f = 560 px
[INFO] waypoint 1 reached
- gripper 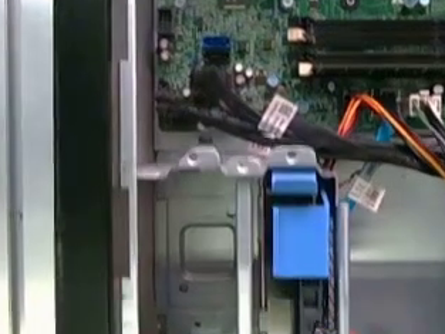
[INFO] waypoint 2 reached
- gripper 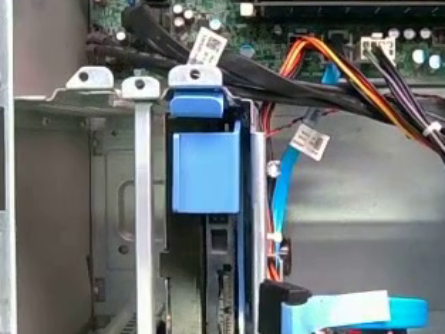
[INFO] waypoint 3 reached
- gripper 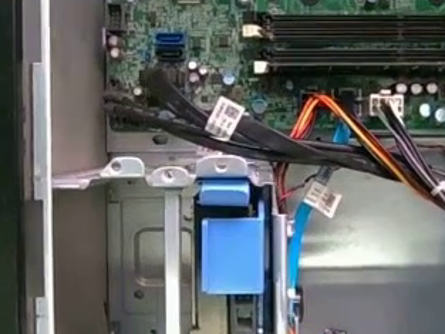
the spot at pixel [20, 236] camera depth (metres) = 0.183
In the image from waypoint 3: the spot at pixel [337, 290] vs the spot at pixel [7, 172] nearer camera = spot at pixel [7, 172]
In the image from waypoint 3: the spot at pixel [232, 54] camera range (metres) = 0.330
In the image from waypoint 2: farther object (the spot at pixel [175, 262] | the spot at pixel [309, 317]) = spot at pixel [175, 262]
